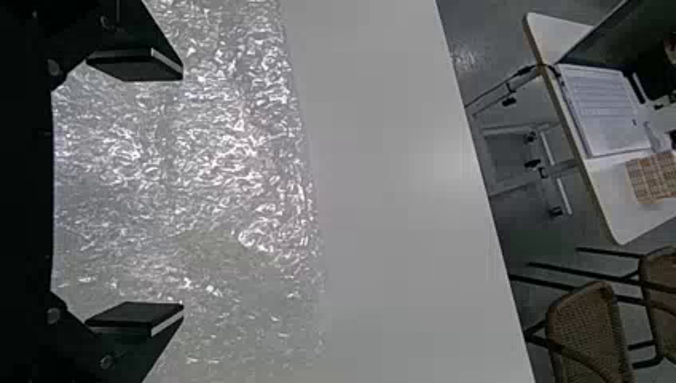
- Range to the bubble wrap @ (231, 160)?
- 25.2 cm
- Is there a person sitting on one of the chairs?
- No, nobody is sitting there.
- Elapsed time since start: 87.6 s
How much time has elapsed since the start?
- 87.6 s
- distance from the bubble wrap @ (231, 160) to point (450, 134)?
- 26.8 cm
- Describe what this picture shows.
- A gripper with two black fingers is over a white table partly covered by a crinkly clear plastic sheet, with another table and woven-back chairs off to the right.
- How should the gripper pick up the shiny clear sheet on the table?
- Pinch an edge gently and lift slowly.
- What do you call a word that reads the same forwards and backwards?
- It is called a palindrome.
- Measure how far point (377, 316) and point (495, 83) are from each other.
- 207.9 cm
